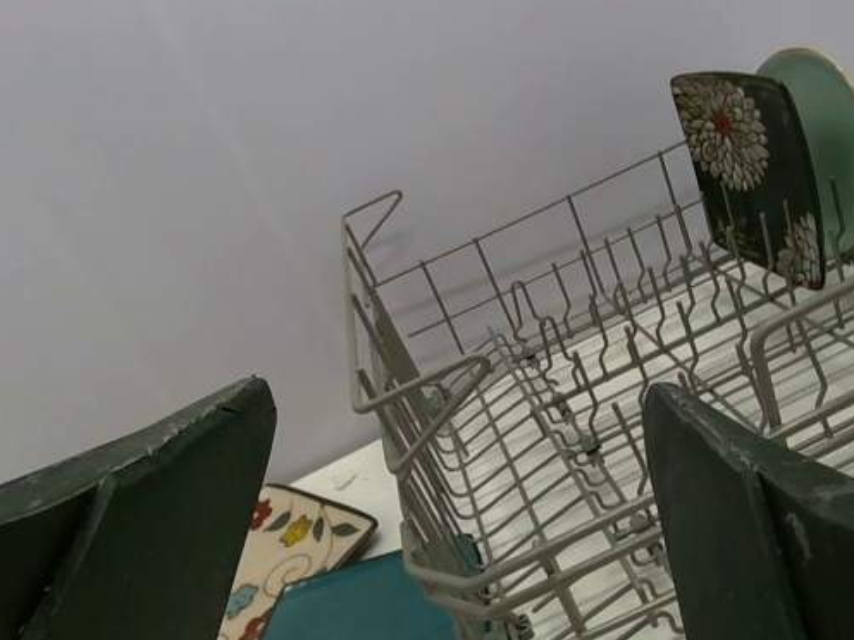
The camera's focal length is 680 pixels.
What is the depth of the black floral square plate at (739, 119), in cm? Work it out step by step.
Physical size ≈ 18.9 cm
Opposite edges: (727, 73), (782, 274)
Size in the image = √((782 − 727)² + (274 − 73)²) = 208 px
Depth = focal length × physical size / size in the image = 680 × 18.9 / 208 = 61.8 cm
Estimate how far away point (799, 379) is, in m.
0.521
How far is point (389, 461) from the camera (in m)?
0.317
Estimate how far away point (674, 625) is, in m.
0.399
